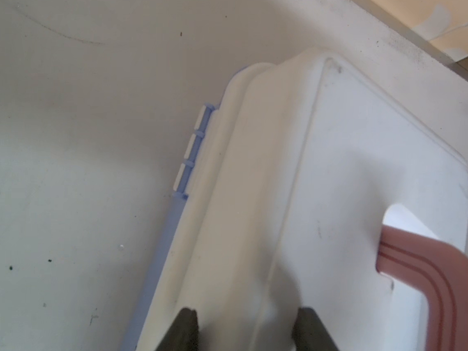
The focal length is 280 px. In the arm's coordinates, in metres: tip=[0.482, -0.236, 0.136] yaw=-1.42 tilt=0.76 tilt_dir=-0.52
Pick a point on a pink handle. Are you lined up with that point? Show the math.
Pink handle: pixel (427, 263)
Where the gripper would land if it went straight down: (245, 327)
Offset right in the image ≈ 0.048 m
Offset up in the image ≈ 0.021 m
Image right, in the arm's axes = (cos(yaw), sin(yaw)) = (cos(-1.42), sin(-1.42)) = (0.150, -0.989)
Image up, in the arm's axes = (-sin(yaw), cos(yaw)) = (0.989, 0.150)
Move = offset right × image right + offset up × image up = 0.048 × (0.150, -0.989) + 0.021 × (0.989, 0.150) = (0.028, -0.044) m
Goal = tip + move = (0.482, -0.236) + (0.028, -0.044) = (0.510, -0.280) m
Distance to move = √(0.028² + (-0.044)²) = 0.052 m
Lined up (within 0.02 m)? 0.052 ≥ 0.02, so no
